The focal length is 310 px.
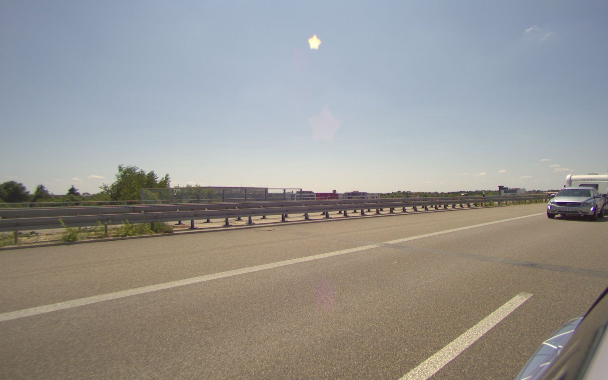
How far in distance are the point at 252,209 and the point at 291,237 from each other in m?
3.47

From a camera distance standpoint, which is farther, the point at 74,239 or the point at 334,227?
the point at 334,227

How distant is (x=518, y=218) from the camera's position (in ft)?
50.3

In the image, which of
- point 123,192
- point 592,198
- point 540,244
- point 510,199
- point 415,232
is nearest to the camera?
point 540,244

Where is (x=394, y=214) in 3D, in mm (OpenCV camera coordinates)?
(5081, 1474, 16854)

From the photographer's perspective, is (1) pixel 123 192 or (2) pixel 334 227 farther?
(1) pixel 123 192

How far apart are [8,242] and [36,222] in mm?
752

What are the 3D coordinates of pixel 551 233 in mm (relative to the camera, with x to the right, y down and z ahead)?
(8133, 1454, 10155)

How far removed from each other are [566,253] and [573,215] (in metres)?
13.3

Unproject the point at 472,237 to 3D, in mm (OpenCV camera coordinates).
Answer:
(5094, 1440, 9292)

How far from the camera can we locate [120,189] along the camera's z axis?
70.2m

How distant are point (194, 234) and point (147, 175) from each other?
243 ft

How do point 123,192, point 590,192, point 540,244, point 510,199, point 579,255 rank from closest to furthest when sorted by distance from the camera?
1. point 579,255
2. point 540,244
3. point 590,192
4. point 510,199
5. point 123,192

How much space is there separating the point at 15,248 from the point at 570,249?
1338cm

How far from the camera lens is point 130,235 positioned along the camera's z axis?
30.4 ft

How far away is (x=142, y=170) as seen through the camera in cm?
7390

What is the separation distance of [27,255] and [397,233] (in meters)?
9.60

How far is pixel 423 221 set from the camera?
13623mm

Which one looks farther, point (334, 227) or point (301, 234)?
point (334, 227)

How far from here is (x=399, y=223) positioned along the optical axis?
1282 centimetres

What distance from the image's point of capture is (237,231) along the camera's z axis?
34.6ft

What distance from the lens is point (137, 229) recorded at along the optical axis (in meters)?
9.78

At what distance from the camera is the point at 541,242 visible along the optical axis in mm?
8468
